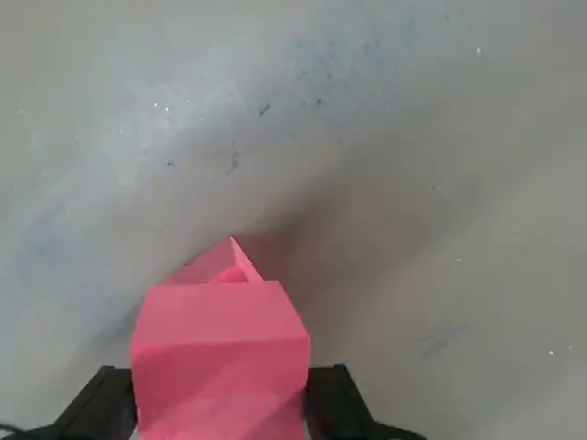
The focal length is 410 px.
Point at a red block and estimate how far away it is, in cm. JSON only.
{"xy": [222, 348], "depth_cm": 13.4}
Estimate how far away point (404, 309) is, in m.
0.269
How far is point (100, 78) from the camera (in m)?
0.228
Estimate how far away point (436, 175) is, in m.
0.251
